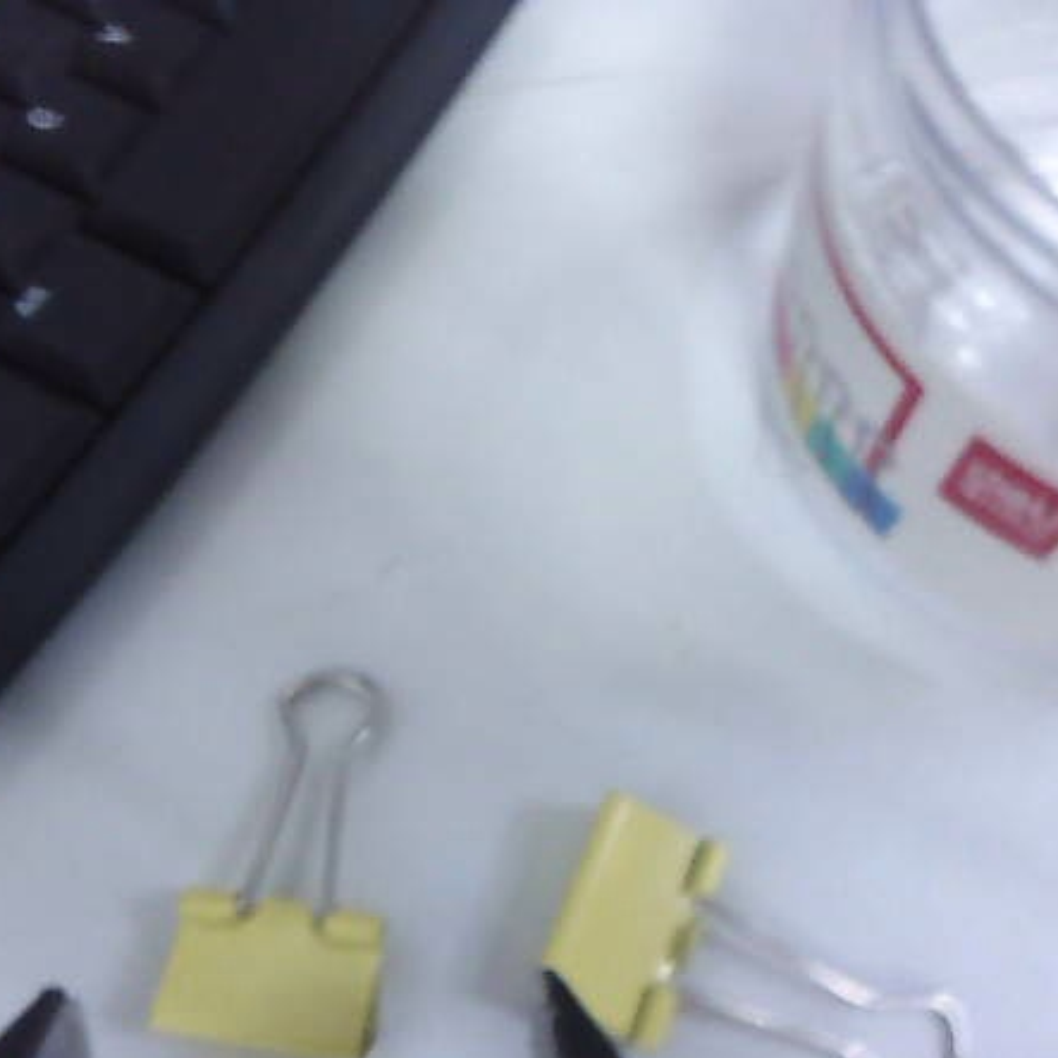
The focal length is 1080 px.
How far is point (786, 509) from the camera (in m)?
0.155
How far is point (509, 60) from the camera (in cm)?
19.6
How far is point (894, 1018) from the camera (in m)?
0.128
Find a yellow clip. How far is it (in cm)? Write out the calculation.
Position in the image: (263, 973)
Edges: (259, 1047), (327, 671)
Size in the image = √((327 − 259)² + (1047 − 671)²) = 382 px
True size ≈ 4.9 cm
Depth = focal length × true size ÷ size in the image = 1080 × 4.9 ÷ 382 = 13.9 cm
